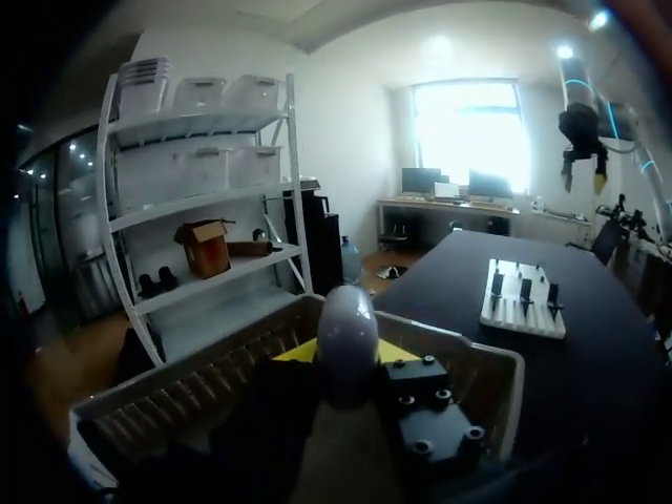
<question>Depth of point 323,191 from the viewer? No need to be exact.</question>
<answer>2.14 metres.</answer>
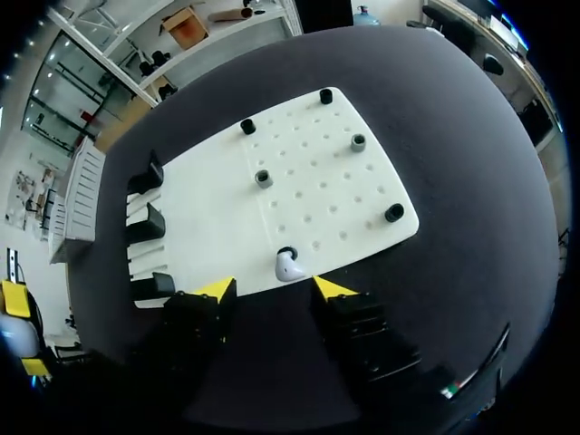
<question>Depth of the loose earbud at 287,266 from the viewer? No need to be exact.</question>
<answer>0.10 metres.</answer>
